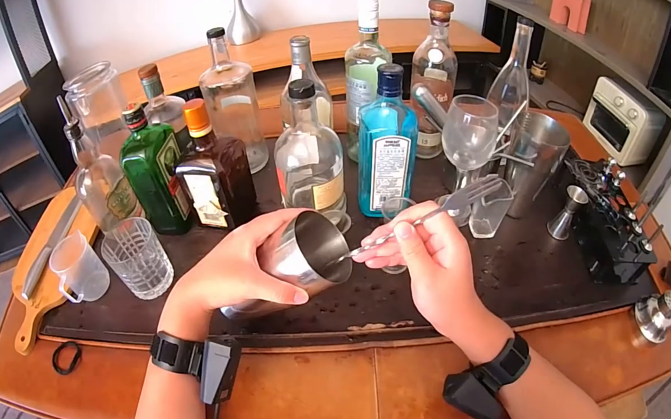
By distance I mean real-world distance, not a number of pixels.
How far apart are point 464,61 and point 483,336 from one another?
56.94 inches

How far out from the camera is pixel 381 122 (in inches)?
17.85

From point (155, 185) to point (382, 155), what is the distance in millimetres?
323

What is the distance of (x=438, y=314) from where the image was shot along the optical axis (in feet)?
0.97

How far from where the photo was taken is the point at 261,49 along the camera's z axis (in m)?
1.35

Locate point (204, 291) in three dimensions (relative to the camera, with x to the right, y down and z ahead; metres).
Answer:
(-0.123, 0.074, 0.305)

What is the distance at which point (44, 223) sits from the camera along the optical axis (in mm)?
528

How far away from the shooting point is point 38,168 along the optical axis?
2235 mm

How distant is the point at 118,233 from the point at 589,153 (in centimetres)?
96.6

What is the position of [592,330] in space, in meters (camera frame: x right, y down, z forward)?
(0.368, 0.159, 0.376)

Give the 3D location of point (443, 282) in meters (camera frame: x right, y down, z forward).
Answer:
(0.093, 0.061, 0.287)

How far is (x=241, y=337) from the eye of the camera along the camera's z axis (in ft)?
1.33

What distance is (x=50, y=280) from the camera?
1.439ft

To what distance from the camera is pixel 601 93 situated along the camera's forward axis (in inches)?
40.61

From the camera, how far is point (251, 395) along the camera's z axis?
0.35 metres

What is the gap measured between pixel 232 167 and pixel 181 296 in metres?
0.24

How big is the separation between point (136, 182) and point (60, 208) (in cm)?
29.0

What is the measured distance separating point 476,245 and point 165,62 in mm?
1133
